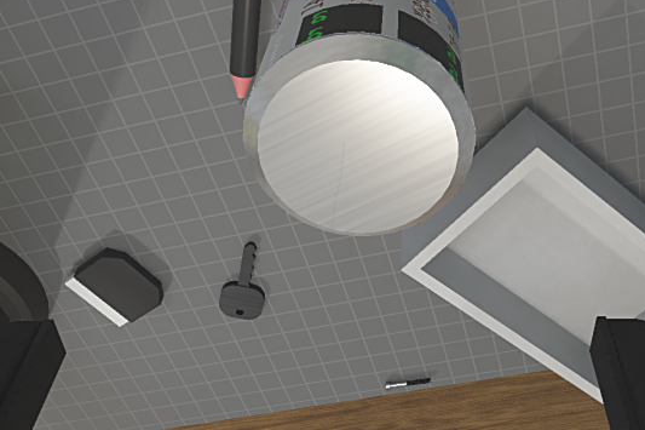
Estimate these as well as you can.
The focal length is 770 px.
> What side-to-side motion aligns the claw with the key at (243, 291) in mm? Leave out the unit. Count right as positive.
-62
> Distance the end effector must still advance to draw level with the tray at (562, 254) in mm? Leave out the unit.
196
> Quick check: fingertips to the key at (243, 291), along the approach axis, how far in mm? Leave out the unit.
197
> After a 330 millimetres push forward along its pointing axis, is the end effector still shy of the plug at (116, 286)? (yes/no)
No.
> How far are the fingers' ends from the bolt at (407, 383) in mm? Leave out the unit.
311
